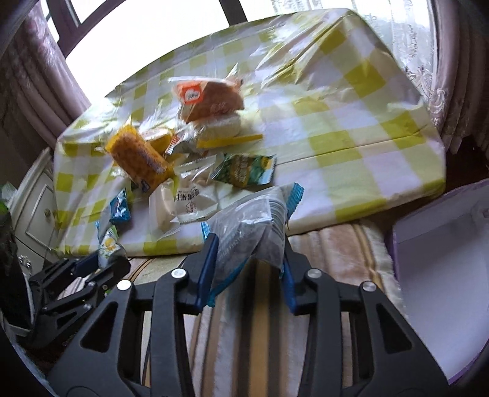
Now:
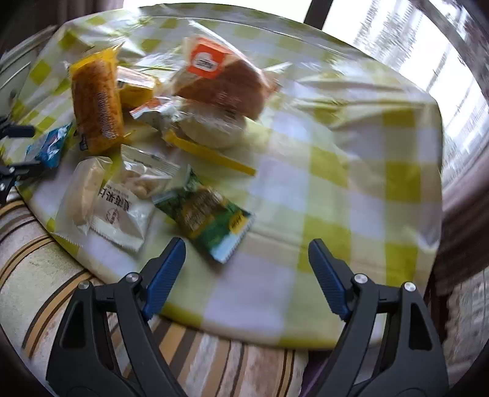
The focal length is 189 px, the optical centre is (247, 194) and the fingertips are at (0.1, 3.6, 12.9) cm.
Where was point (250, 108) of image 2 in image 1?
[234, 103]
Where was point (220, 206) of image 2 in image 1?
[250, 158]
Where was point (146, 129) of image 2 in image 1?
[181, 157]
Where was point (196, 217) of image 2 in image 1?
[241, 172]
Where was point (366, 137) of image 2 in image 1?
[321, 71]
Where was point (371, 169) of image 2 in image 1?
[338, 87]
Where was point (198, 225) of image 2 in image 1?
[244, 176]
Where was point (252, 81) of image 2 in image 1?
[224, 88]
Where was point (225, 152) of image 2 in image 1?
[238, 135]
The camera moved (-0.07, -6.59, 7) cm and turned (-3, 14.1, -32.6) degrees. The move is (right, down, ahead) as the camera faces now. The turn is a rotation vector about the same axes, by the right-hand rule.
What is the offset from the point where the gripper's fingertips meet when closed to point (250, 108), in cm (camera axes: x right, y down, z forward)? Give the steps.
Same point in image 1: (234, 103)
Lens distortion: too large to triangulate
Depth by eye ≈ 17.6 cm
Right of the camera ≈ 0.3 cm
Down from the camera ≈ -8.7 cm
From the fingertips = (right, down, depth) - fingertips = (0.3, -8.7, 17.6) - (0.1, 3.6, 12.9) = (0.2, -12.3, 4.7) cm
Between the fingers? no
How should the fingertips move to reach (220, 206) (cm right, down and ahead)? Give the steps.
Same point in image 1: (250, 158)
Lens distortion: small
Corrected for the turn = (250, 158) rotated by (3, -14.1, 32.6) degrees = (228, 142)
Shift in y = 142 - 206 = -64 px
Pixels from centre = 142 - 194 = -52 px
Depth = (focal length × move down - pixels from centre × move ahead) / shift = (189 × (-6.59) - (-52) × 7) / (-64) = (-1245.51 - (-364)) / (-64) = -881.51 / (-64) = 13.8 cm
Right of the camera = (x - centre x) × depth / focal length = (220 - 247) × 13.8 / 189 = -2.0 cm
Down from the camera = (y - centre y) × depth / focal length = (206 - 194) × 13.8 / 189 = 0.9 cm
From the fingertips = (right, down, depth) - fingertips = (-2.0, 0.9, 13.8) - (0.1, 3.6, 12.9) = (-2.1, -2.7, 0.9) cm
Between the fingers? no
